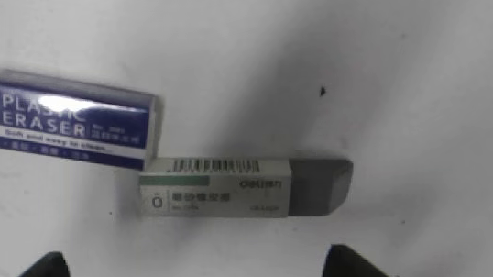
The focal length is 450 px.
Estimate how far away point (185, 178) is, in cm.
13.6
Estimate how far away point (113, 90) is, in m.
0.128
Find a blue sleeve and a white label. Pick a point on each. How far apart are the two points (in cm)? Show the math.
Blue sleeve: at (67, 118), depth ≈ 12.6 cm
White label: at (246, 190), depth ≈ 13.9 cm
Difference in the image plane ≈ 5.5 cm
Depth difference = 13.9 − 12.6 = 1.3 cm
Straight-line distance = √(difference in the image plane² + depth difference²) = √(5.5² + 1.3²) = 5.7 cm
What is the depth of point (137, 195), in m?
0.149
